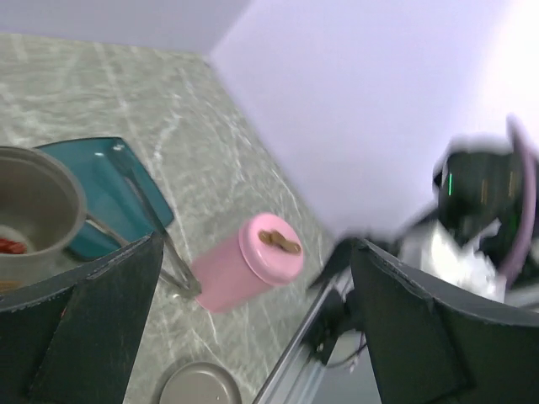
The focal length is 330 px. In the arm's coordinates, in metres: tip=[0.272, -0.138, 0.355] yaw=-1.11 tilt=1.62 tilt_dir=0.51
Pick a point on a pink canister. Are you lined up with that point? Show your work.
Pink canister: pixel (261, 258)
Where the gripper would land if lowered straight down: (42, 390)
Offset right in the picture ≈ 0.160 m
Offset up in the picture ≈ 0.160 m
Picture right, in the arm's axes = (cos(yaw), sin(yaw)) = (cos(-1.11), sin(-1.11)) = (0.445, -0.896)
Picture up, in the arm's axes = (-sin(yaw), cos(yaw)) = (0.896, 0.445)
Move = offset right × picture right + offset up × picture up = 0.160 × (0.445, -0.896) + 0.160 × (0.896, 0.445) = (0.215, -0.072) m
Goal = tip + move = (0.272, -0.138) + (0.215, -0.072) = (0.487, -0.210) m
Length of the move = √(0.215² + (-0.072)²) = 0.227 m
Lined up (within 0.02 m)? 0.227 ≥ 0.02, so no
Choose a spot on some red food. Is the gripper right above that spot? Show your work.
Red food: pixel (15, 247)
Where the gripper would land if lowered straight down: (42, 390)
Offset right in the picture ≈ -0.092 m
Offset up in the picture ≈ 0.123 m
Picture right, in the arm's axes = (cos(yaw), sin(yaw)) = (cos(-1.11), sin(-1.11)) = (0.445, -0.896)
Picture up, in the arm's axes = (-sin(yaw), cos(yaw)) = (0.896, 0.445)
Move = offset right × picture right + offset up × picture up = -0.092 × (0.445, -0.896) + 0.123 × (0.896, 0.445) = (0.069, 0.137) m
Goal = tip + move = (0.272, -0.138) + (0.069, 0.137) = (0.341, -0.001) m
Length of the move = √(0.069² + 0.137²) = 0.153 m
Lined up (within 0.02 m)? 0.153 ≥ 0.02, so no
